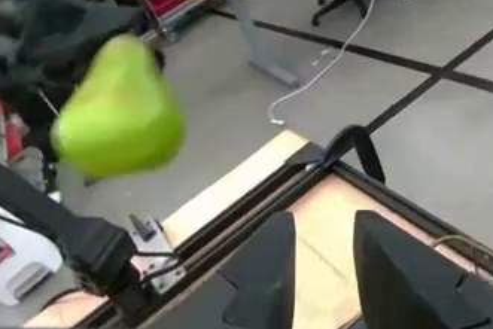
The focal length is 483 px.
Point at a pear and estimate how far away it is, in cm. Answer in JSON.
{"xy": [118, 118], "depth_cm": 27.6}
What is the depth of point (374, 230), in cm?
9.3
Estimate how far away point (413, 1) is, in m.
3.03
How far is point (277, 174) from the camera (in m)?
0.81
